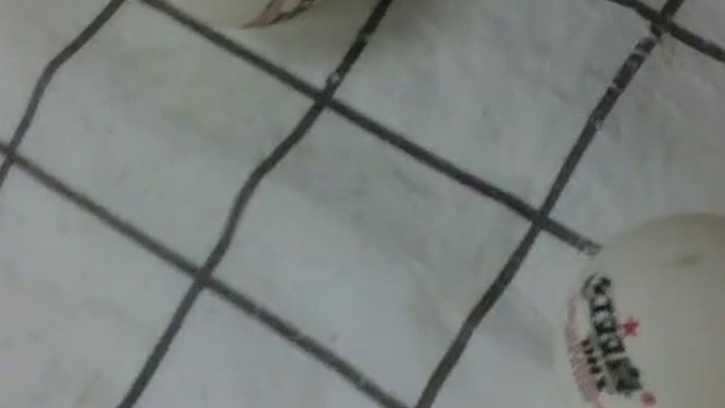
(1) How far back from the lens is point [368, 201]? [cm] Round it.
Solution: It's 22 centimetres away.
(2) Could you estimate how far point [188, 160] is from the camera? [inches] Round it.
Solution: The camera is 9 inches from point [188, 160].
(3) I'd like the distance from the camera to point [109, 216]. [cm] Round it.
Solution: Approximately 24 centimetres.
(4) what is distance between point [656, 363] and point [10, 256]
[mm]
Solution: About 127 millimetres.
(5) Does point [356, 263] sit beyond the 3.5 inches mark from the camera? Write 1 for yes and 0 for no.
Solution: 1
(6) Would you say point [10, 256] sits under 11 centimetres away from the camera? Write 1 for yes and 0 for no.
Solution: 0
